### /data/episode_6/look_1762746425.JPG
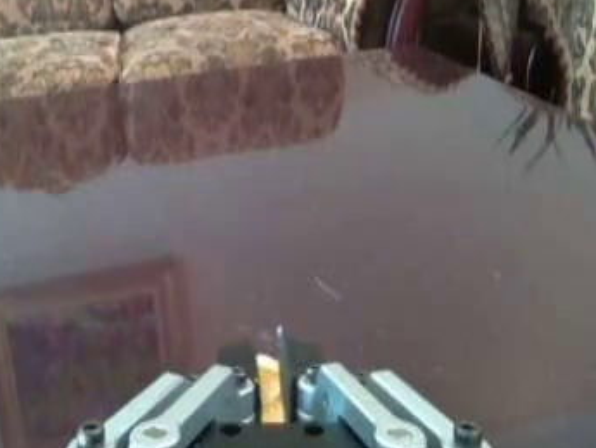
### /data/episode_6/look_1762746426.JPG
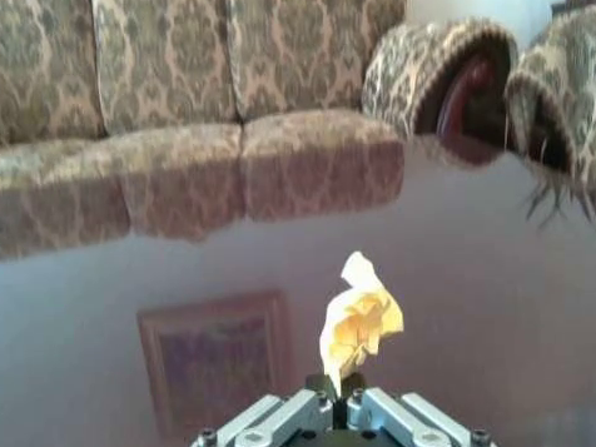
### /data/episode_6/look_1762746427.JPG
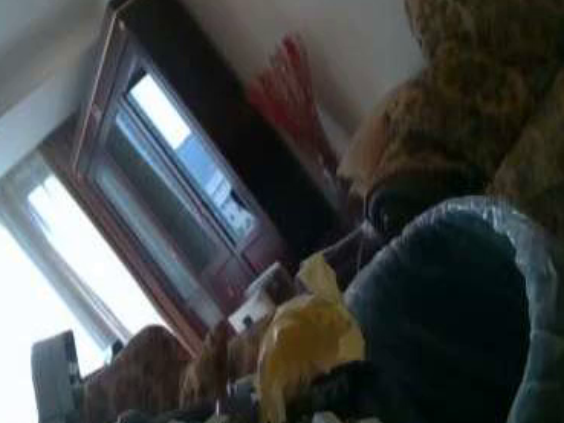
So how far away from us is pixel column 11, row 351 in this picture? 365.4 centimetres
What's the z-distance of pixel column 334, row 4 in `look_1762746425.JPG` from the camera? 134.0 centimetres
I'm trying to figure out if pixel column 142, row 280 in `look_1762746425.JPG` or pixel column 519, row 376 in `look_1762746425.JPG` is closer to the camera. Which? Pixel column 519, row 376 in `look_1762746425.JPG`
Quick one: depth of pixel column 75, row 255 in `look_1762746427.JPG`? 391.9 centimetres
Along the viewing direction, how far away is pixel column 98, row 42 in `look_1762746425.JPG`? 136.3 centimetres
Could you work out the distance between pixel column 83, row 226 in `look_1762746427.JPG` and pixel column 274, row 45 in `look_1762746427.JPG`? 210.9 centimetres
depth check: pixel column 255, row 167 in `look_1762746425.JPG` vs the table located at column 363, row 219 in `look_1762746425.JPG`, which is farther Pixel column 255, row 167 in `look_1762746425.JPG`
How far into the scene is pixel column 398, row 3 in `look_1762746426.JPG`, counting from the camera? 175.4 centimetres
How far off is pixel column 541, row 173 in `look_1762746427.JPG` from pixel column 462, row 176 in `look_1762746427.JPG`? 27.1 centimetres
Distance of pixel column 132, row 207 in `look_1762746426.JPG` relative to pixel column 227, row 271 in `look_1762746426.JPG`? 29.6 centimetres
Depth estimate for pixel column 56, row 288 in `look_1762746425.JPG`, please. 37.6 centimetres
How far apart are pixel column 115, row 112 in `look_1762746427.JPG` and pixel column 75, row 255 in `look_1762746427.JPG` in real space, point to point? 108.9 centimetres
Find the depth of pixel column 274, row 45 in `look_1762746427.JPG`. 292.9 centimetres
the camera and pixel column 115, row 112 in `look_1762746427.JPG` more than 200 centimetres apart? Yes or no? Yes
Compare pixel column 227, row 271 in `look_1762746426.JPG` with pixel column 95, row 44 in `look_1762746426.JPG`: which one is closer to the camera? Pixel column 227, row 271 in `look_1762746426.JPG`
